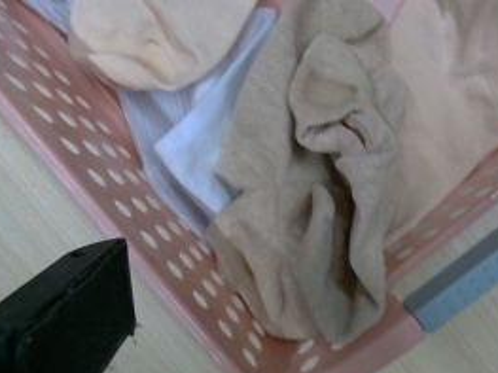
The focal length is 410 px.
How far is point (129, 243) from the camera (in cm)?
14.2
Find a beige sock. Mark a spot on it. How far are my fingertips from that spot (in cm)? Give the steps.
Where the fingertips would meet: pixel (321, 251), depth: about 11.2 cm
Beige sock: pixel (148, 42), depth: about 19.2 cm
Forward = object depth - fingertip depth = 19.2 - 11.2 = 8.0 cm
Right of the fingertips: about -7.5 cm
Down from the fingertips: about -9.3 cm
Total distance = sqrt(forward^2 + right^2 + down^2) = sqrt(8.0^2 + (-7.5)^2 + (-9.3)^2) = 14.4 cm
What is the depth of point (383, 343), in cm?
14.7
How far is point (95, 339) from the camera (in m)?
0.077
